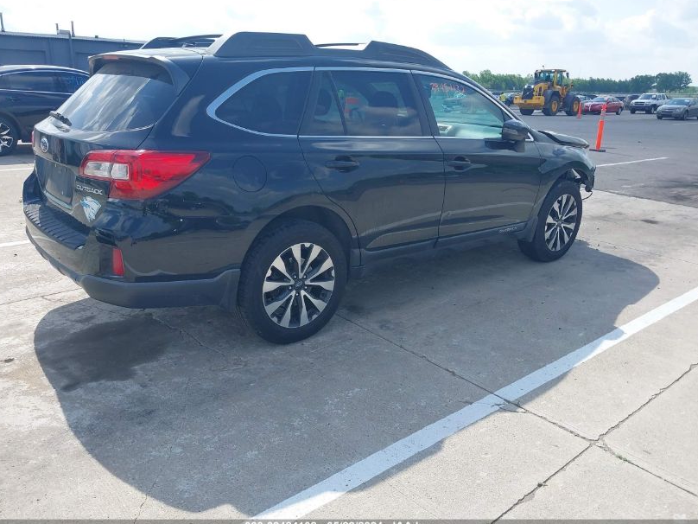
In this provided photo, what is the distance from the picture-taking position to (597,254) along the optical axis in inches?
254

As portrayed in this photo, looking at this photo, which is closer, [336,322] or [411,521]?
[411,521]

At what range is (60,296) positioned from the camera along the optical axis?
4.81 meters

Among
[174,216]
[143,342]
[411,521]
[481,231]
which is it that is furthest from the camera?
[481,231]

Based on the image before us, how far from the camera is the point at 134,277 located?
3.42 m

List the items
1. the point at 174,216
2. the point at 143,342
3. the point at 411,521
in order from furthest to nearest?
the point at 143,342
the point at 174,216
the point at 411,521

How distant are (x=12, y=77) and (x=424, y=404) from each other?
11236mm

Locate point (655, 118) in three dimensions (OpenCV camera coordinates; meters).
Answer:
(18.12, -8.46, 37.02)

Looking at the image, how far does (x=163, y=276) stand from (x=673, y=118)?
40.0m

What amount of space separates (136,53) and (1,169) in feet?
25.2

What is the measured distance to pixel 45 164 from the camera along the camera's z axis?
13.2ft

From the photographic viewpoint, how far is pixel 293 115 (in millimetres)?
3952

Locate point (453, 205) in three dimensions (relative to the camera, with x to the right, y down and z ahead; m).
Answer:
(0.82, -0.45, 4.92)

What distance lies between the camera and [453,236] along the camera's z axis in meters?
5.07

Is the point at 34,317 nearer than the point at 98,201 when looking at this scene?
No

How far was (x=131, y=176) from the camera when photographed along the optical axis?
3.31m

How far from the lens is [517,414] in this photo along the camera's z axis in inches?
134

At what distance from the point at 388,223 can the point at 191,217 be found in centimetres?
155

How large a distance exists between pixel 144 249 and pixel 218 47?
1.36 meters

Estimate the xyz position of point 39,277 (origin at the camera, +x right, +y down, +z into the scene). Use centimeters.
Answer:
(-259, 13, 518)

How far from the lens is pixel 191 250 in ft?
11.6

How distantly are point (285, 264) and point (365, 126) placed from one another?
3.76 feet
